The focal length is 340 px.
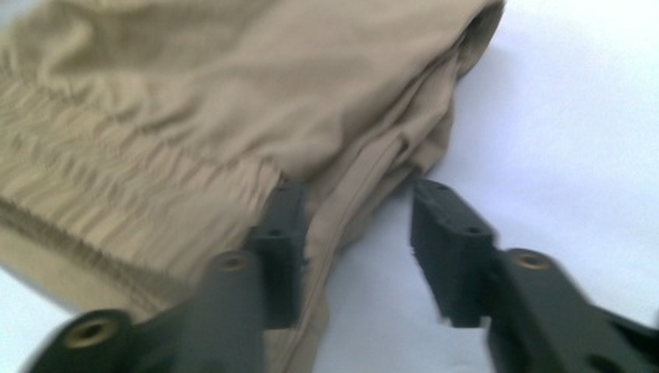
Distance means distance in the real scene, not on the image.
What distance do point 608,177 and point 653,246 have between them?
35mm

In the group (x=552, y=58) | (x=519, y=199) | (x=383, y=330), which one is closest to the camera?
(x=383, y=330)

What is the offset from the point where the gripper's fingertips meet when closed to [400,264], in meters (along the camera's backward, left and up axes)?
(-0.032, -0.022, -0.027)

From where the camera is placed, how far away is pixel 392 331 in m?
0.130

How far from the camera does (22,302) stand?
13.8 cm

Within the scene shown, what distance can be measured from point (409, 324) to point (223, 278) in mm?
91

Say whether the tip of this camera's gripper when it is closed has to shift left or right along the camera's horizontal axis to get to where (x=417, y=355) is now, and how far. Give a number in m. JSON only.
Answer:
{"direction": "right", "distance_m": 0.024}

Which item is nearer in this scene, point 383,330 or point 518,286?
point 518,286

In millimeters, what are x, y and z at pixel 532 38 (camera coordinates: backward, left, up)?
(-220, -133, 97)

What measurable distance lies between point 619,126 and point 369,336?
169 mm

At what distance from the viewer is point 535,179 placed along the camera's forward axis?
0.162 metres

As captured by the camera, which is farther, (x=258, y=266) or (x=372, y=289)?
(x=372, y=289)

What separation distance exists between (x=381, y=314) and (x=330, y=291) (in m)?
0.023

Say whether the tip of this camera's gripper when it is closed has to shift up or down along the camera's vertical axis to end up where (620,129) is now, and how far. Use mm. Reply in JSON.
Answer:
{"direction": "up", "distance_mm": 36}

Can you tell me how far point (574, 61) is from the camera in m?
0.205

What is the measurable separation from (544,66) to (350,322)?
19.1 centimetres

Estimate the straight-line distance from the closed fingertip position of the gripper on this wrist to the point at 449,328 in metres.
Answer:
0.063

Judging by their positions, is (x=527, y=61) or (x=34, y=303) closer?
(x=34, y=303)

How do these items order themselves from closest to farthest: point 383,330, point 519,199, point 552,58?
point 383,330, point 519,199, point 552,58

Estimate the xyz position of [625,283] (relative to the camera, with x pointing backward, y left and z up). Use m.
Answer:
(-0.133, -0.118, -0.039)

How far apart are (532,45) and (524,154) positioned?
3.64 inches

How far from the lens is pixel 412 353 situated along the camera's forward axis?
12.6 centimetres

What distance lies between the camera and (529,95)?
0.192 meters

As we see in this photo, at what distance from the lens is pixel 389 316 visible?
0.133 metres

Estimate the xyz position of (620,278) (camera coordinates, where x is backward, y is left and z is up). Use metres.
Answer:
(-0.134, -0.117, -0.037)

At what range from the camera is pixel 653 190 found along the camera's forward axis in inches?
6.07

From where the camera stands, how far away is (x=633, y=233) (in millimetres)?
144
